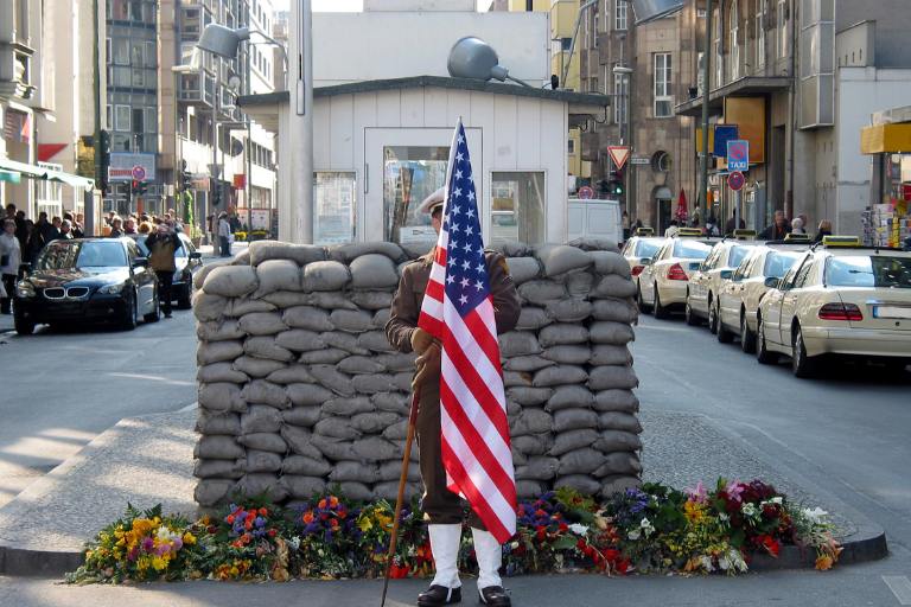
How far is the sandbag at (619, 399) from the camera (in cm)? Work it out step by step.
Edge pixels: (594, 399), (639, 402)
True size ≈ 24.5 cm
Size in the image = √((639 − 594)² + (402 − 399)²) = 45 px
Focal length ≈ 1560 px
Distance from the camera = focal length × true size / size in the image = 1560 × 24.5 / 45 = 849.3 cm
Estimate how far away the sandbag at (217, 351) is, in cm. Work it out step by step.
Edge pixels: (196, 355), (243, 349)
True size ≈ 25.7 cm
Size in the image = √((243 − 196)² + (355 − 349)²) = 47 px
Distance from the camera = focal length × true size / size in the image = 1560 × 25.7 / 47 = 853.0 cm
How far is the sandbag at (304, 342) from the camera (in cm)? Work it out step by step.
Edge pixels: (275, 341), (325, 341)
True size ≈ 27.1 cm
Size in the image = 325 − 275 = 50 px
Distance from the camera = focal length × true size / size in the image = 1560 × 27.1 / 50 = 845.5 cm
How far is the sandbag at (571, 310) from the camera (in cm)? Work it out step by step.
Edge pixels: (545, 309), (592, 309)
True size ≈ 25.7 cm
Size in the image = 592 − 545 = 47 px
Distance from the camera = focal length × true size / size in the image = 1560 × 25.7 / 47 = 853.0 cm
